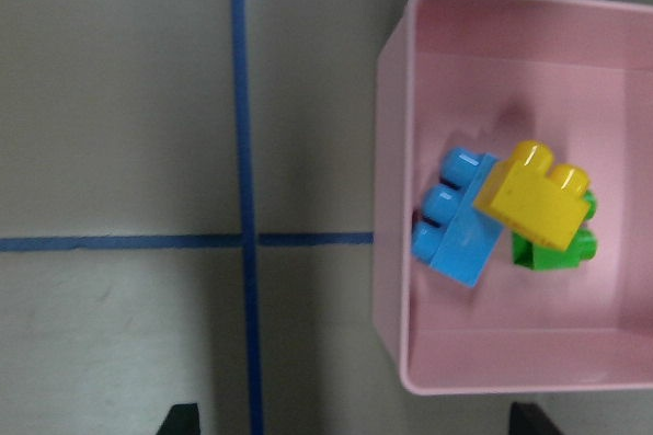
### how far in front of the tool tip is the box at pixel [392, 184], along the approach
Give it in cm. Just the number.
18.0

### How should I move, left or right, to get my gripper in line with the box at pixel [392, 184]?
right

